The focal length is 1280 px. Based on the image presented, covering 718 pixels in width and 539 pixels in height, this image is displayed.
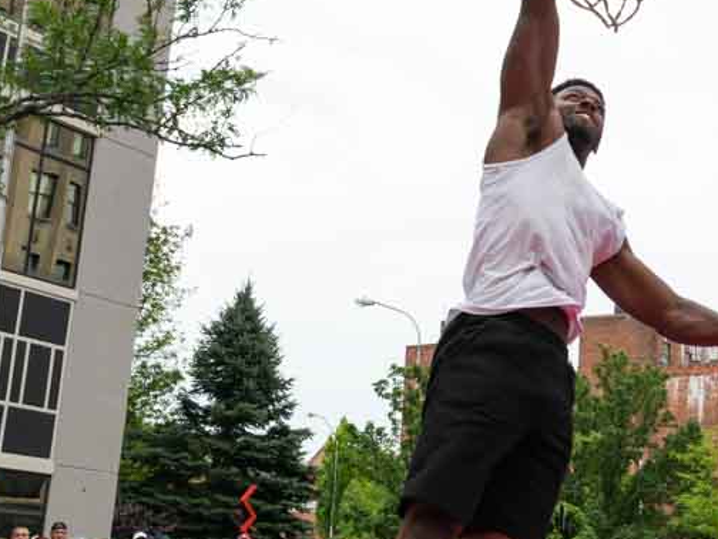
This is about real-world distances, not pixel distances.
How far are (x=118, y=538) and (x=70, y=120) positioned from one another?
14.9m

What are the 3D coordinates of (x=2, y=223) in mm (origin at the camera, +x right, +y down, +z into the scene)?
(-5572, -730, 20919)

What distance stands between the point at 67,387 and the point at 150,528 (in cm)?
1614

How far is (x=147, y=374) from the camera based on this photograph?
39508 millimetres

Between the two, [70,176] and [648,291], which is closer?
[648,291]

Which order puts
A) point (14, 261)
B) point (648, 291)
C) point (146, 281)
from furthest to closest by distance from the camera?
point (146, 281)
point (14, 261)
point (648, 291)

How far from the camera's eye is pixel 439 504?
10.2 ft

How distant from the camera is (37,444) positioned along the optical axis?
2433cm

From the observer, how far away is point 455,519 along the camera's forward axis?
3128 mm

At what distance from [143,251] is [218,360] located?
635 inches

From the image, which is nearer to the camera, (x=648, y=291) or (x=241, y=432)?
(x=648, y=291)

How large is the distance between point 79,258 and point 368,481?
26.4 m

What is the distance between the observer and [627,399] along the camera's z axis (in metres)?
38.8

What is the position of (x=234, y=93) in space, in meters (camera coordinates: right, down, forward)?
(-1.41, -2.02, 14.94)

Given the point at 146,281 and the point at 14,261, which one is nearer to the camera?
the point at 14,261

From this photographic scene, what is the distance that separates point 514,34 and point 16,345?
21771mm

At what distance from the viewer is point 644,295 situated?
3798 millimetres

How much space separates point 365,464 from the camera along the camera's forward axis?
40.9 m

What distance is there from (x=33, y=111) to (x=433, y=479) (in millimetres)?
12086

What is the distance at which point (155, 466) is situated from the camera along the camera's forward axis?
137 feet

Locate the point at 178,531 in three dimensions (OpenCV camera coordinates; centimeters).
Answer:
(-555, 818, 4089)

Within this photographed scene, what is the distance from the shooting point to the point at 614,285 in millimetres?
3877

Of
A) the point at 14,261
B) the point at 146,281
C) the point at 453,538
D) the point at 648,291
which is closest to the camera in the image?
the point at 453,538
